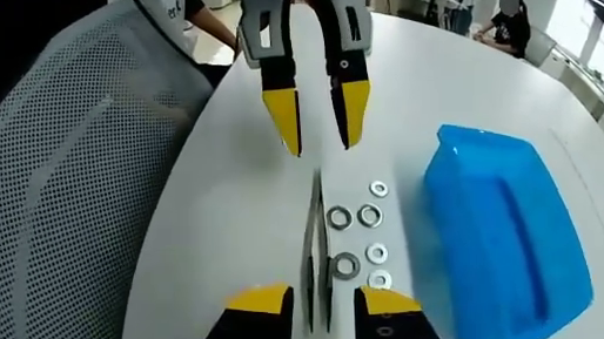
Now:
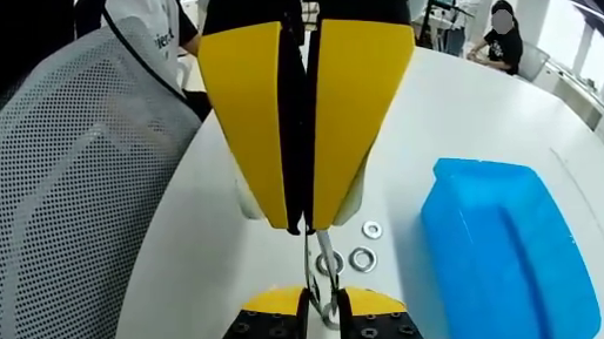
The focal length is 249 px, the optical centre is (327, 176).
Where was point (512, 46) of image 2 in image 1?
[520, 30]
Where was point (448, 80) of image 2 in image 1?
[453, 57]
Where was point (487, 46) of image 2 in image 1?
[494, 28]
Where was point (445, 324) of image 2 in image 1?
[447, 284]
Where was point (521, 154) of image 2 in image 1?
[521, 129]
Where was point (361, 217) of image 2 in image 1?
[368, 176]
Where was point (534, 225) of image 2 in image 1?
[532, 198]
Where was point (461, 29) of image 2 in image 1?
[468, 10]
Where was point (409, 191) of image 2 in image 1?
[414, 158]
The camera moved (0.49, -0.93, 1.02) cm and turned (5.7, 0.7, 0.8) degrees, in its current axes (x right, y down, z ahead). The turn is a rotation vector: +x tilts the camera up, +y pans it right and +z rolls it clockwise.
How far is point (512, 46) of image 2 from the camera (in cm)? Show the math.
Match in image 1: (520, 30)
Lens distortion: too large to triangulate
Depth: about 138.3 cm
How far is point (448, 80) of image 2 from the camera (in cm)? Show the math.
Match in image 1: (453, 57)
Lens distortion: too large to triangulate
Depth: about 45.3 cm
